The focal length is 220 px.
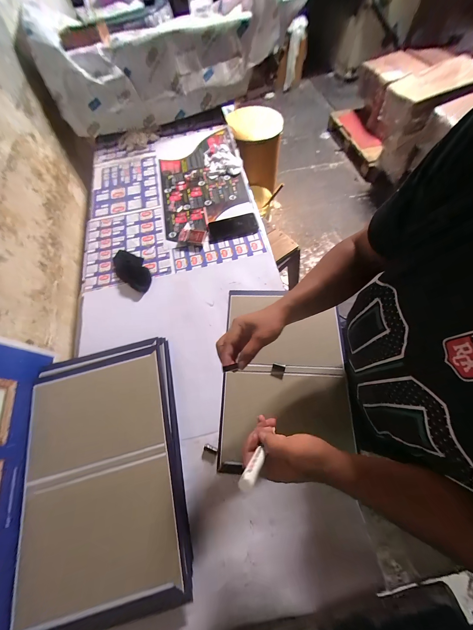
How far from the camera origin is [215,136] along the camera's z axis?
0.91 meters

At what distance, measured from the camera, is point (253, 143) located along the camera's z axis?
127.1 cm

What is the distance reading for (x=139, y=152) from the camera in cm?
90.3

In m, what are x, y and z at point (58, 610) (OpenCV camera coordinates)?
(-0.292, 0.485, 0.354)

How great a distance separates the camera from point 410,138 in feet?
4.54

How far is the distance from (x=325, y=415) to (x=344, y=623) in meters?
0.30

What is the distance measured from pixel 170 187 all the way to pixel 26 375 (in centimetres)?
74.6

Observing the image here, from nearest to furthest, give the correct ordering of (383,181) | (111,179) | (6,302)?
(6,302) → (111,179) → (383,181)

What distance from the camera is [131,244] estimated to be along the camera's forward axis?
72.5 cm

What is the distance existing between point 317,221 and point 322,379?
1.57 metres

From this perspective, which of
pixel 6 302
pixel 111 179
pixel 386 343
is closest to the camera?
pixel 386 343

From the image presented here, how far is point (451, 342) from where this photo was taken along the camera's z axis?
7.95 inches

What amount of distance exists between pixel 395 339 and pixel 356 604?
449mm

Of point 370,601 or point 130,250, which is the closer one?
point 370,601

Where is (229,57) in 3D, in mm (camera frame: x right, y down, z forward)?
(-29, -1015, 849)

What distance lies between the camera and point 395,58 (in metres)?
1.72

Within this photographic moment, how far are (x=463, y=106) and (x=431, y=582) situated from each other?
1948mm

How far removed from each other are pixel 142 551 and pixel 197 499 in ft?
0.37

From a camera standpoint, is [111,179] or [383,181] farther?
[383,181]

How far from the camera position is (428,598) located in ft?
1.11

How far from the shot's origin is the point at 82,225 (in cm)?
88.1

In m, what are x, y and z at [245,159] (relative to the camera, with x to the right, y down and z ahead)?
(0.053, -0.922, 1.277)

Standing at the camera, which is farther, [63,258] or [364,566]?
[63,258]
